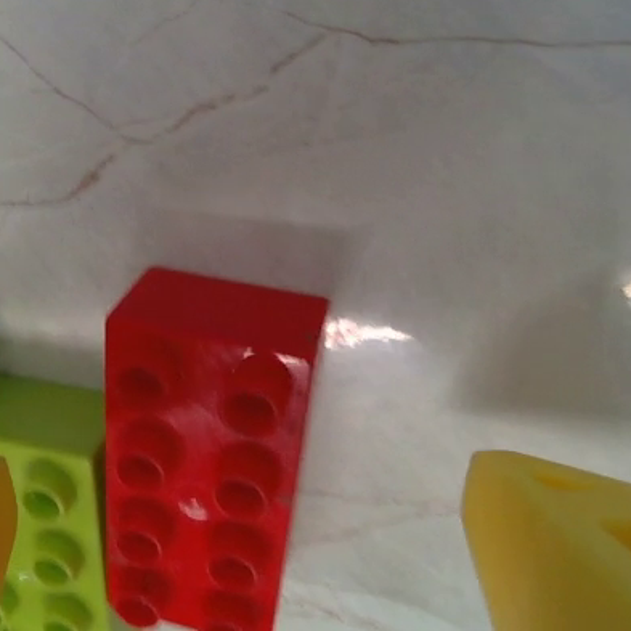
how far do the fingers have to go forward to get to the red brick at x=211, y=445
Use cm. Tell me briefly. Around 0.6 centimetres forward.
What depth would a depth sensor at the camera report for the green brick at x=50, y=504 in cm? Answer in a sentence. It's roughly 11.2 centimetres from the lens.
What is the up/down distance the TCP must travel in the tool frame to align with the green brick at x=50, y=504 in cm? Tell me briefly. About 1.8 centimetres down.
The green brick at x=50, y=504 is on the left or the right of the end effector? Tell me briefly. Easy: left.
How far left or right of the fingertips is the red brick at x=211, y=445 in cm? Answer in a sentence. I'd say 0.4 centimetres left.
